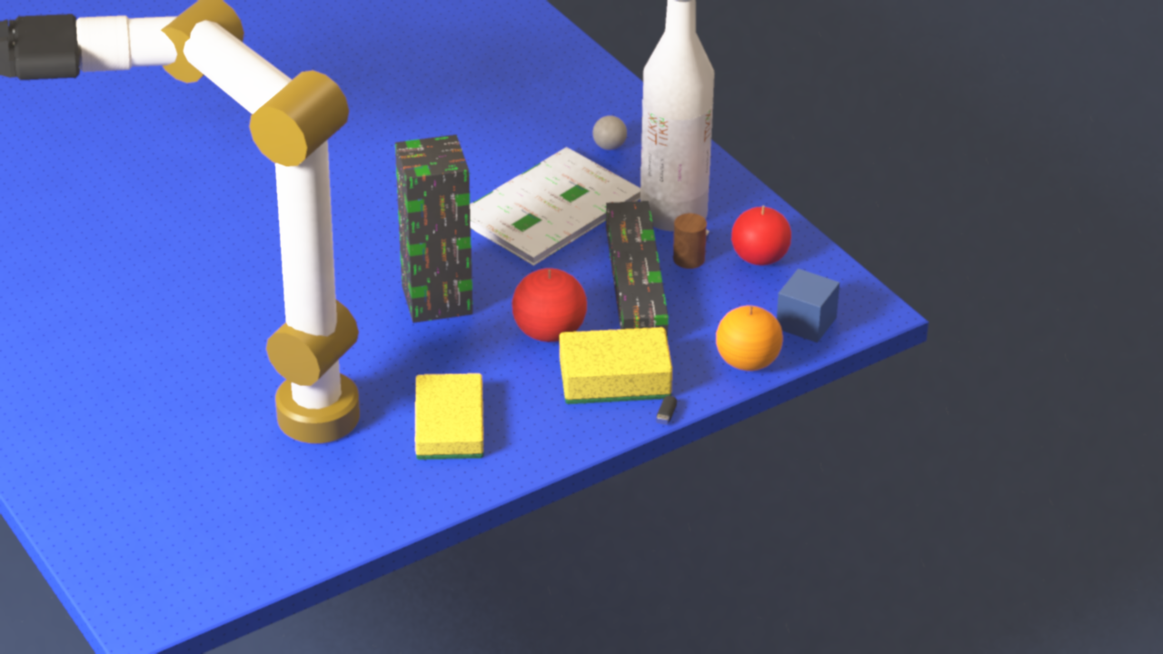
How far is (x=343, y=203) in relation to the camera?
287.9cm

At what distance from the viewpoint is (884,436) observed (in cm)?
355.7

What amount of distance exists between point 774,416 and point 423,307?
39.37 inches

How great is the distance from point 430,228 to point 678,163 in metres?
0.310

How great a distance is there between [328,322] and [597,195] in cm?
48.9

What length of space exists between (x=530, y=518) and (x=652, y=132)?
81.5 cm

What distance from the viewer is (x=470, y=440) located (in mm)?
2530

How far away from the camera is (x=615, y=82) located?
10.091 feet

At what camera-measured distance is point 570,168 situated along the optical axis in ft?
9.566

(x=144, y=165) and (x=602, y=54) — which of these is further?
(x=602, y=54)

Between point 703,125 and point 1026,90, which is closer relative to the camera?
point 703,125

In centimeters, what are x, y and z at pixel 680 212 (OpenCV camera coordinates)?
(11.0, -12.8, 282.7)

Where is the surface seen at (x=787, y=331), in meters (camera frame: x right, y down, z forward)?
(0.218, 0.005, 2.704)

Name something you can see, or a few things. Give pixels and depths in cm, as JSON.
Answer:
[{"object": "box", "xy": [434, 227], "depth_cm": 264.0}, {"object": "sponge", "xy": [449, 417], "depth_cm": 255.5}]

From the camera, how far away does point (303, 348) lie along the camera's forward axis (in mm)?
2484

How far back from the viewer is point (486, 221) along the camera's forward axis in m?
2.836

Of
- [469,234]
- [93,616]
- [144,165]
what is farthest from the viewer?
[144,165]

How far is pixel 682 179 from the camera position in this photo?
9.183 feet
